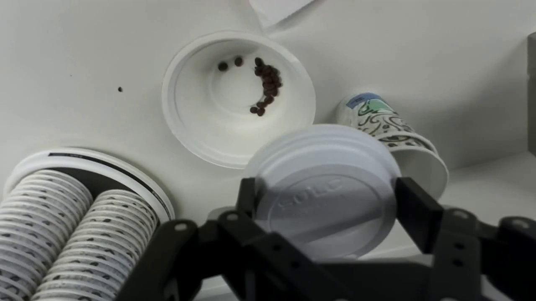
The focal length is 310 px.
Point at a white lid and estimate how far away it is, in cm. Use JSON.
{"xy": [326, 179], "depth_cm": 15.0}
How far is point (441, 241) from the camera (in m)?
0.096
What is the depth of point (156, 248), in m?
0.101
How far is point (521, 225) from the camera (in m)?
0.110
